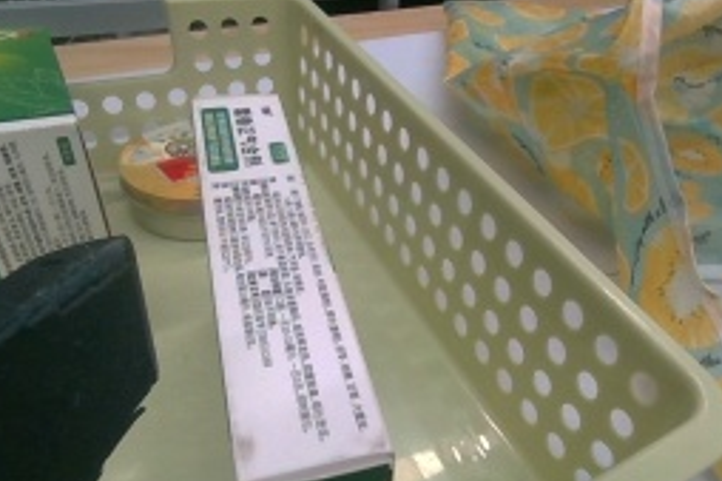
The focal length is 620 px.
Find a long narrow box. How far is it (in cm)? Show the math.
Location: (308, 422)
Edges: (225, 370), (360, 351)
Size in pixels = √((360 − 225)² + (370 − 351)²) = 136 px
True size ≈ 2.7 cm
Distance from the camera = focal length × true size ÷ size in pixels = 620 × 2.7 ÷ 136 = 12.3 cm
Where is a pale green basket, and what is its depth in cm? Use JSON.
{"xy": [558, 414], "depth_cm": 19.8}
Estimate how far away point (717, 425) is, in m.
0.141
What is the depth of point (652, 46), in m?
0.236
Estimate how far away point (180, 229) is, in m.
0.279
